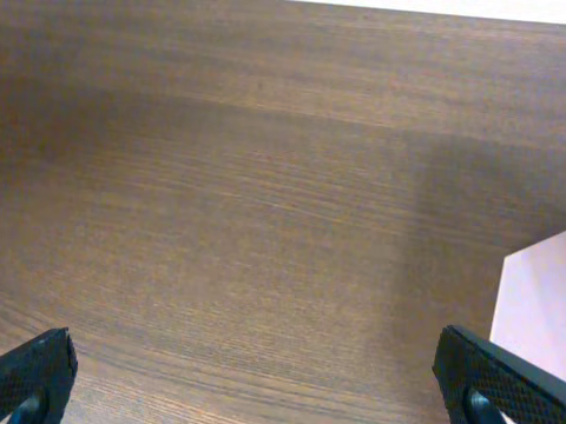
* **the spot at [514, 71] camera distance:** 389 mm
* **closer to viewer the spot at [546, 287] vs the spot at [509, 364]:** The spot at [509, 364]
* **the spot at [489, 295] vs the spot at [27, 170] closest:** The spot at [489, 295]
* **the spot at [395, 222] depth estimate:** 343 mm
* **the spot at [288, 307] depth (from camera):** 322 mm
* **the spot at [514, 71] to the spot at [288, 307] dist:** 320 mm
